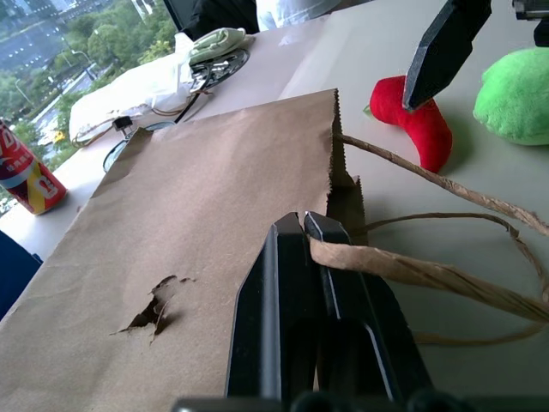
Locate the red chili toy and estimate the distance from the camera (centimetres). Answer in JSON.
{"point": [415, 121], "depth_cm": 26.1}

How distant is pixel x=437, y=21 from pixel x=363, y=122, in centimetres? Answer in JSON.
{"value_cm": 14.7}

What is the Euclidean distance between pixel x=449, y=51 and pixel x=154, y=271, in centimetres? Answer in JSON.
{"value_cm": 18.2}

